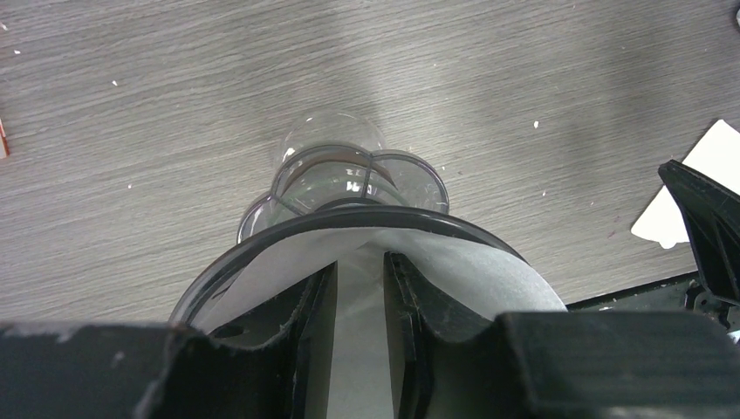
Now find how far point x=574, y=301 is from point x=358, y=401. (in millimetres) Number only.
320
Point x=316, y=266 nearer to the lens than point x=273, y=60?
yes
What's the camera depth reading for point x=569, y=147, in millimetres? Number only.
310
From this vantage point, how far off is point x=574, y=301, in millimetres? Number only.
376
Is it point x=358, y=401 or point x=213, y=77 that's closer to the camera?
point x=358, y=401
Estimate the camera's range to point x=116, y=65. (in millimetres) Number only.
247
